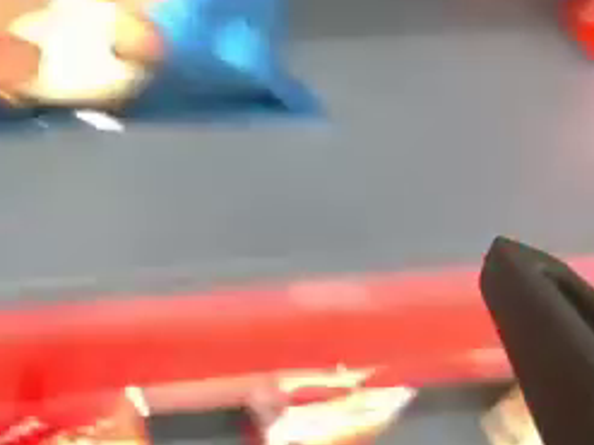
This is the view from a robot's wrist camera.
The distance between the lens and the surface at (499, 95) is 38 centimetres.
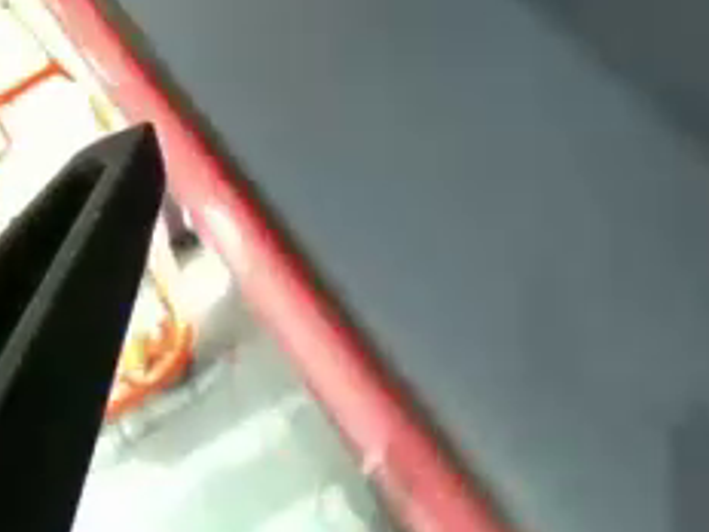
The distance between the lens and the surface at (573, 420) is 30 centimetres.
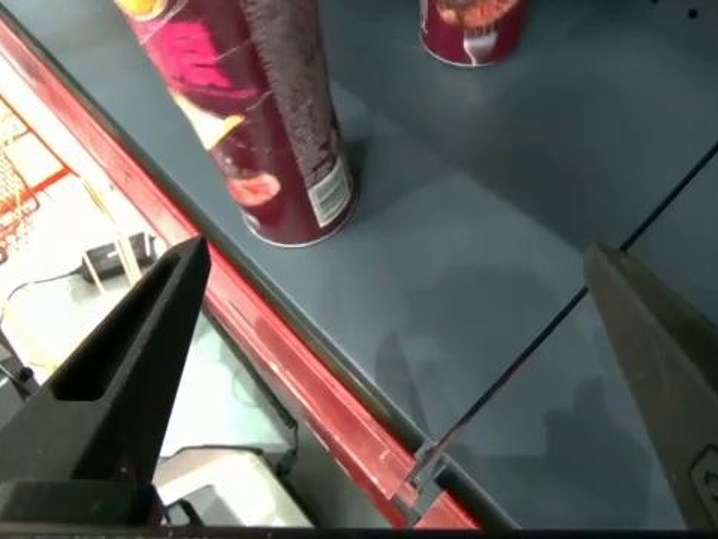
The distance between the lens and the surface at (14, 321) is 124 centimetres.
